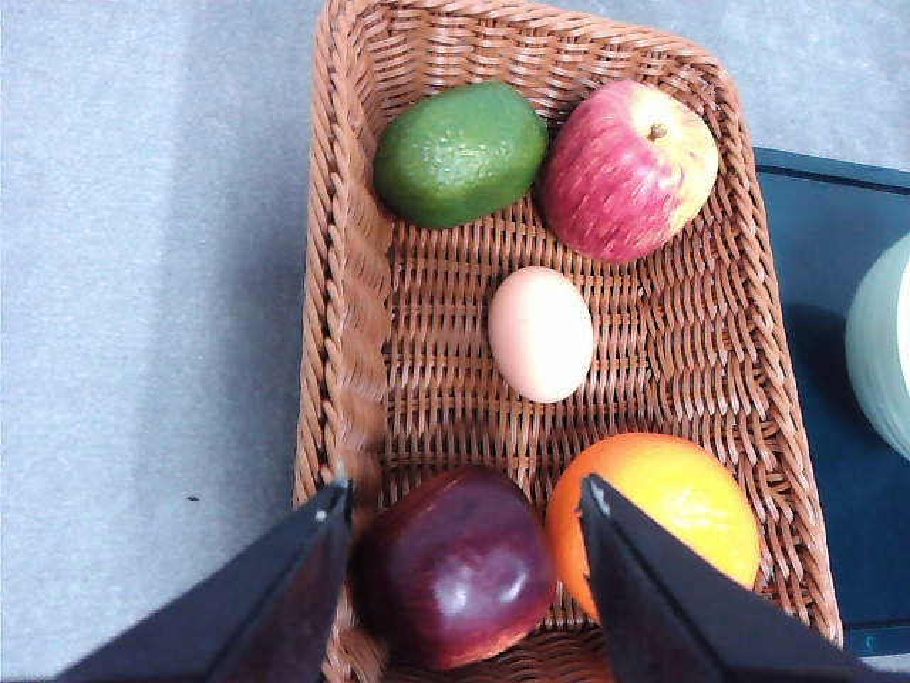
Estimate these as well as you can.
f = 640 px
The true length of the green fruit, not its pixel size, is 7.6cm.
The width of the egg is 4.3cm.
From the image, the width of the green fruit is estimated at 5.1cm.
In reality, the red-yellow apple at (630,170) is 6.6cm wide.
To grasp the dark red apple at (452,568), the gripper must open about 6.5cm.
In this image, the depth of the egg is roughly 26.1cm.
